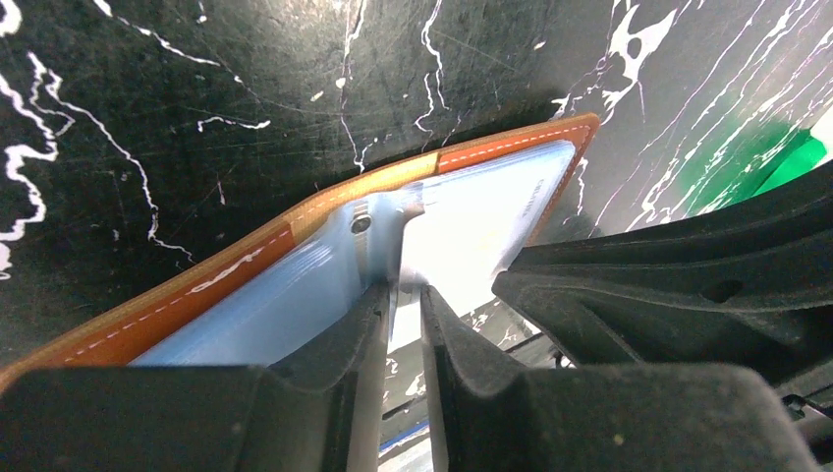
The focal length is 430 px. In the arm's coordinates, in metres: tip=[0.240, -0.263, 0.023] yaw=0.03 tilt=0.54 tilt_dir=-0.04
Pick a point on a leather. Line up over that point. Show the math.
Leather: at (105, 343)
Where the gripper would land: (402, 290)
Error right in the picture ≈ -0.071 m
Error up in the picture ≈ 0.052 m (measured parallel to the ground, though from here the point appears below the landing spot)
Picture right, in the arm's axes = (cos(yaw), sin(yaw)) = (cos(0.03), sin(0.03)) = (1.000, 0.030)
Picture up, in the arm's axes = (-sin(yaw), cos(yaw)) = (-0.030, 1.000)
Move = error right · picture right + error up · picture up = -0.071 · (1.000, 0.030) + 0.052 · (-0.030, 1.000) = (-0.073, 0.050) m
New position = tip + move = (0.240, -0.263) + (-0.073, 0.050) = (0.167, -0.213) m
Distance to move = √((-0.073)² + 0.050²) = 0.088 m
Lined up before moving (within 0.02 m)? 0.088 ≥ 0.02, so no
